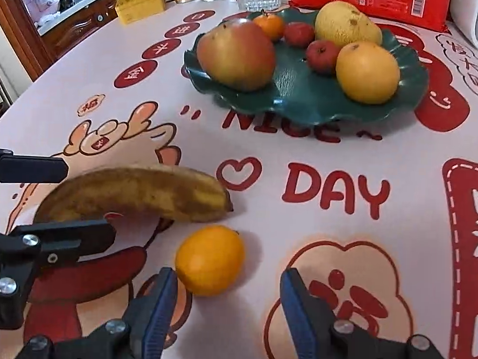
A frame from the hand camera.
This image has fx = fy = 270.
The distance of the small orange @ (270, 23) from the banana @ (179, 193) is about 23.4 cm.
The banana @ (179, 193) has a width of 2.7 cm.
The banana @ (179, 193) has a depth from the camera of 14.3 cm.
